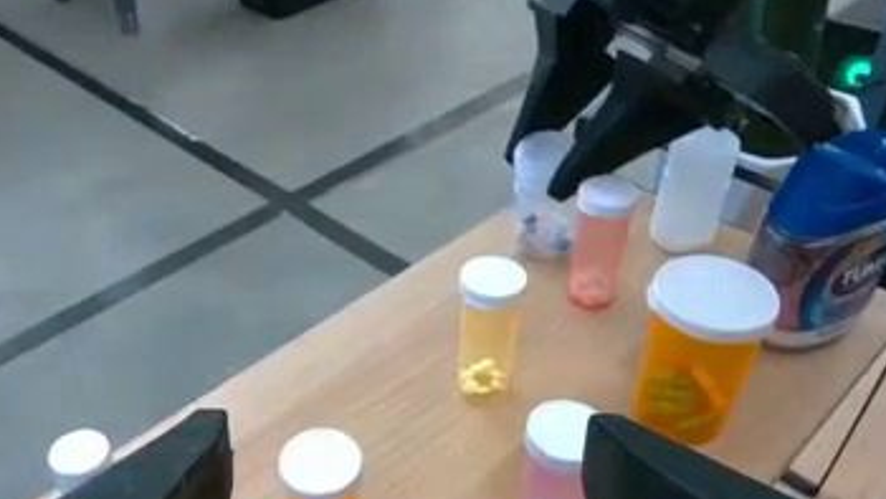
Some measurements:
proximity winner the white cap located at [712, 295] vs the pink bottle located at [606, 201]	white cap
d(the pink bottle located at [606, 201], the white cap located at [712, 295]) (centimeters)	7.8
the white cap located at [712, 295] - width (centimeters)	4.6
